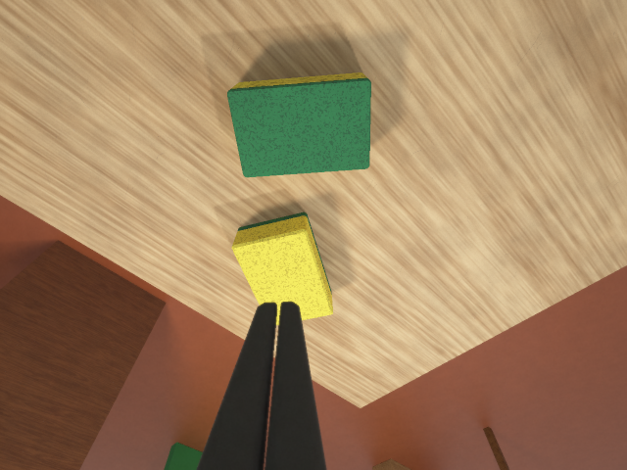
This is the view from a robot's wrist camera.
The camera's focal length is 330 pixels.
The sponge at [302, 124] is at a depth of 24cm.
From the lens, the spot at pixel [389, 187] is about 30cm away.
Of the spot at pixel [92, 47] and the spot at pixel [189, 229], the one in front from the camera's view is the spot at pixel [92, 47].
